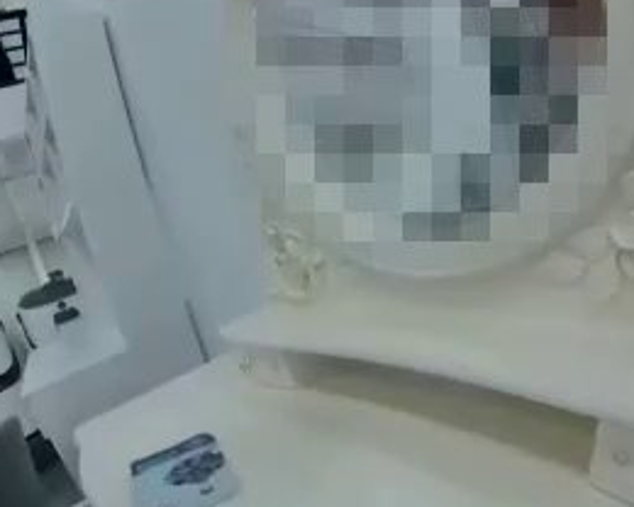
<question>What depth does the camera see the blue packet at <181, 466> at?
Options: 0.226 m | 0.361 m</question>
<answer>0.361 m</answer>
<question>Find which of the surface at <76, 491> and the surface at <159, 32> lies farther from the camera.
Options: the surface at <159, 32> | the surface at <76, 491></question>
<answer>the surface at <76, 491></answer>
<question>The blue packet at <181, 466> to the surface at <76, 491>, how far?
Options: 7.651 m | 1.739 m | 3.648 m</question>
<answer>1.739 m</answer>
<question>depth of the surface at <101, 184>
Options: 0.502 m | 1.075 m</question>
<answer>1.075 m</answer>
